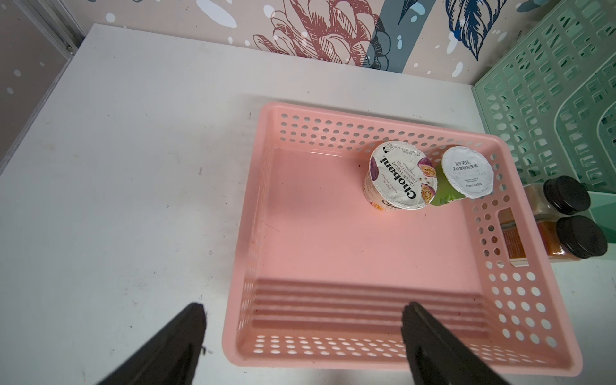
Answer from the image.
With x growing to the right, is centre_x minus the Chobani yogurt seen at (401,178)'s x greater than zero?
no
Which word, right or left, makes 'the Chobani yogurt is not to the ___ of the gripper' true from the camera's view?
left
